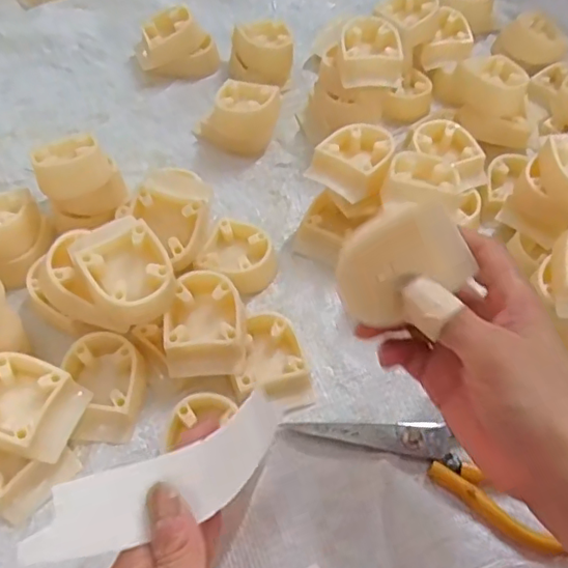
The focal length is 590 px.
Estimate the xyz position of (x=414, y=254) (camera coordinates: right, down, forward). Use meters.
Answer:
(0.062, -0.014, 0.282)

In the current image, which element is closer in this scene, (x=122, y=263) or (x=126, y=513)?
(x=126, y=513)

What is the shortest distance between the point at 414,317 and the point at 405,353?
1.77 inches

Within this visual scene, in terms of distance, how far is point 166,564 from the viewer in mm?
226

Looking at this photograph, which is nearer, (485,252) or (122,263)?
(485,252)

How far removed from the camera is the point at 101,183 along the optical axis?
40.5 centimetres

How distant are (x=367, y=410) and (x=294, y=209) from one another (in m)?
0.167

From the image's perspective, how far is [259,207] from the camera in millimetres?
449

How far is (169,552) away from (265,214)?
0.272 meters

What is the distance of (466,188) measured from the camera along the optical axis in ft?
1.465

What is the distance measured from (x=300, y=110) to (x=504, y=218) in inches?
7.86

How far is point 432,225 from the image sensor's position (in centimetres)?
27.9

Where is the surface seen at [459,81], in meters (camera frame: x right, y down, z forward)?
(0.139, -0.161, 0.468)

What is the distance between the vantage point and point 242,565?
0.309 meters

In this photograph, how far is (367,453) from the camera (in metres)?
0.342

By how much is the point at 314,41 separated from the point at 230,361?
0.367 metres

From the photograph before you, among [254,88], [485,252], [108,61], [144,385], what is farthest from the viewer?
[108,61]

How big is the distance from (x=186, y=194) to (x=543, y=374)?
0.778ft

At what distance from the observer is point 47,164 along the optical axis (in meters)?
0.390

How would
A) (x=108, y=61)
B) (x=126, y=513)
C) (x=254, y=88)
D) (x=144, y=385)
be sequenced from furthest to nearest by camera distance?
(x=108, y=61) > (x=254, y=88) > (x=144, y=385) > (x=126, y=513)

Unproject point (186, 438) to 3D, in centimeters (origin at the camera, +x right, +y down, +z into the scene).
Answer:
(-4.4, 7.0, 26.6)

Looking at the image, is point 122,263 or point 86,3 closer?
point 122,263

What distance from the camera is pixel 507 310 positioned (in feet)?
0.864
